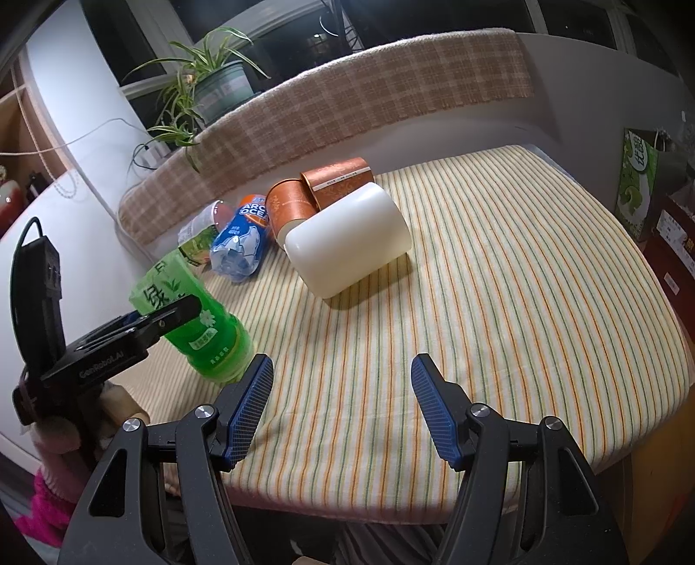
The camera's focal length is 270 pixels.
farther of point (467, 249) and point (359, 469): point (467, 249)
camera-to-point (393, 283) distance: 9 inches
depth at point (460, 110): 13 inches
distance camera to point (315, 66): 32 inches
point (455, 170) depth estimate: 12 inches
